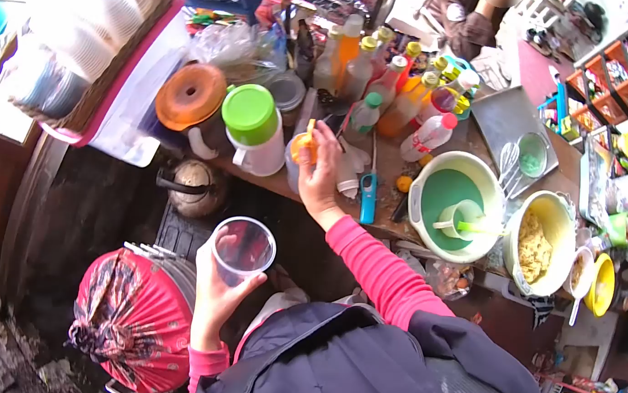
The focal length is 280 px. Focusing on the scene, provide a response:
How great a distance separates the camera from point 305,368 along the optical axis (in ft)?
0.777

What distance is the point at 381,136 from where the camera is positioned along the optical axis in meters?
0.703

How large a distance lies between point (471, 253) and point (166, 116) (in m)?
0.726

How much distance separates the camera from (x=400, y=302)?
0.382m

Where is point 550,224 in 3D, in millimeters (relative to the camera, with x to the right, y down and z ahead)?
(748, 94, 652)

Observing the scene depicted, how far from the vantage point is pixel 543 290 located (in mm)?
573

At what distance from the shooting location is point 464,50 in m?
0.688

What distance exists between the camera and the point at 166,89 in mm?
446

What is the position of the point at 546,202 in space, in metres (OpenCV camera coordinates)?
(0.709, 0.021, 0.640)

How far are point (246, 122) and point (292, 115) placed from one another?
0.767ft

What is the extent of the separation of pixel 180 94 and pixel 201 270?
1.032ft

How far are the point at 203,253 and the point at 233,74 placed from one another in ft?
1.155

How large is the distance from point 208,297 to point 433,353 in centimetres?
29.8

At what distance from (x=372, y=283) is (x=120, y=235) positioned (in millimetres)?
1119

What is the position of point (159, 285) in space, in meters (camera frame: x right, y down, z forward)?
(-0.345, 0.197, 0.532)

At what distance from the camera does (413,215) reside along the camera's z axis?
59.3cm

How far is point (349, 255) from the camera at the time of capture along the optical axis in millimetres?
449

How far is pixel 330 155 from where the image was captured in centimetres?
46.2
